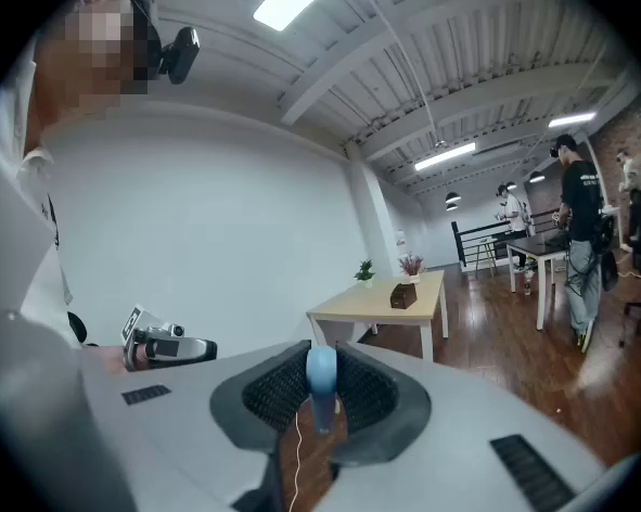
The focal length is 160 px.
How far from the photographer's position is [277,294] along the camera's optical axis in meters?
1.238

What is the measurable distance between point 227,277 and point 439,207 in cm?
679.3

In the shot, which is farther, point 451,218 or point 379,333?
point 451,218

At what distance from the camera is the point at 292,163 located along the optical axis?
1640mm

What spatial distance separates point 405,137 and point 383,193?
1.555 meters

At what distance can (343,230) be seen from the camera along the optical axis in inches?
80.62

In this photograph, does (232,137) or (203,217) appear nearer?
(203,217)

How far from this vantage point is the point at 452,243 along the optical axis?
16.402 ft

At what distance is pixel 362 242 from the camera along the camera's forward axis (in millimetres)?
2358

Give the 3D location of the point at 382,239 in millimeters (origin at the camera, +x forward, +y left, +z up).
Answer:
(2346, -921, 255)

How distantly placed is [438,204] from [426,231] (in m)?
1.120

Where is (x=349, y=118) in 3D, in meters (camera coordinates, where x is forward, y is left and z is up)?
(1.900, -0.395, 1.928)

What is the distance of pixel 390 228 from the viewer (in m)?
2.607

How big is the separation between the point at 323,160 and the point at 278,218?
4.227ft

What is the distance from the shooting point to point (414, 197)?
18.555 feet

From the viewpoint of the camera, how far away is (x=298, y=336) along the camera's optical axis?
4.214 ft

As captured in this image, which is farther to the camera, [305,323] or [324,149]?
[324,149]
